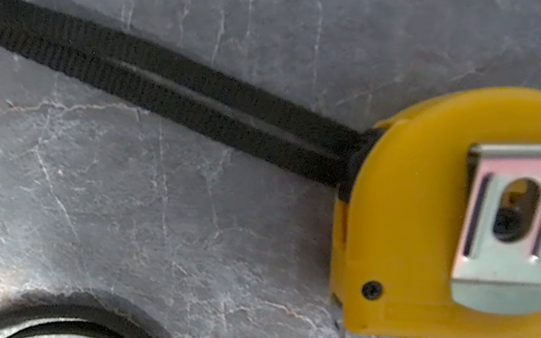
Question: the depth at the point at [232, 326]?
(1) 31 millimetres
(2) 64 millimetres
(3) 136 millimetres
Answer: 3

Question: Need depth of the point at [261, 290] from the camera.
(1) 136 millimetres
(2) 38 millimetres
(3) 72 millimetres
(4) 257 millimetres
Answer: 1

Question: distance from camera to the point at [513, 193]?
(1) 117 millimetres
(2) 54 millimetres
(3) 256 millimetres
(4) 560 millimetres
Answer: 1

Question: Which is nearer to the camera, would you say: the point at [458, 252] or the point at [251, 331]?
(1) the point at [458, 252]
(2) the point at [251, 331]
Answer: 1

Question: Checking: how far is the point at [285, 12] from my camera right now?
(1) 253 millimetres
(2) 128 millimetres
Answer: 2

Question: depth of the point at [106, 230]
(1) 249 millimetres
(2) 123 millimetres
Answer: 2

